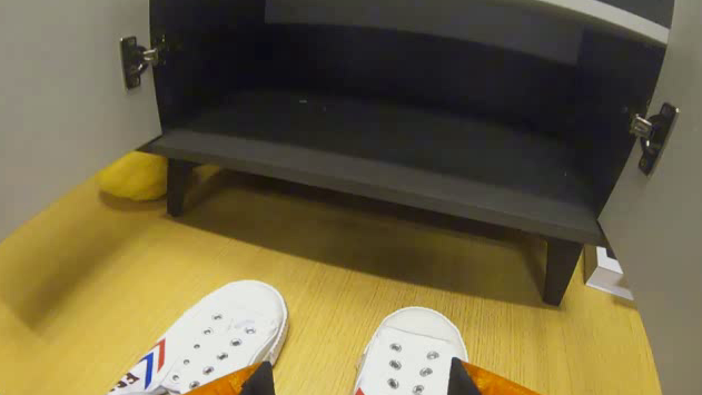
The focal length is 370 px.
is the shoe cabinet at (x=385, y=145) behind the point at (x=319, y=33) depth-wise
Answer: No.
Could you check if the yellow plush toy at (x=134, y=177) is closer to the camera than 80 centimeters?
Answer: Yes.
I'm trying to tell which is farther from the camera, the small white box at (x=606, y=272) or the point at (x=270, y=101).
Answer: The point at (x=270, y=101).
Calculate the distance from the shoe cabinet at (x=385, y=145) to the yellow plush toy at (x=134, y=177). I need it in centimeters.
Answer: Around 31.6 centimeters.
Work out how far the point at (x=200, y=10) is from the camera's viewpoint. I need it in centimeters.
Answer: Around 35.5 centimeters.
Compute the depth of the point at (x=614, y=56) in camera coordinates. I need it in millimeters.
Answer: Around 267 millimeters.
